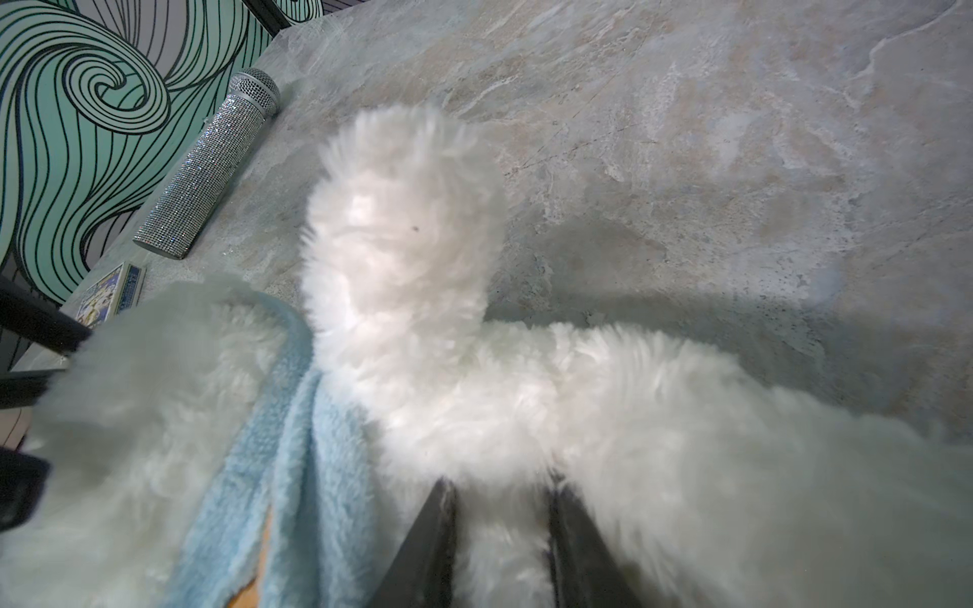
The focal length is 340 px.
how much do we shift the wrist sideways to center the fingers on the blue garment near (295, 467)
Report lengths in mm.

left by 50 millimeters

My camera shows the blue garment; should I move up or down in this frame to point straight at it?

up

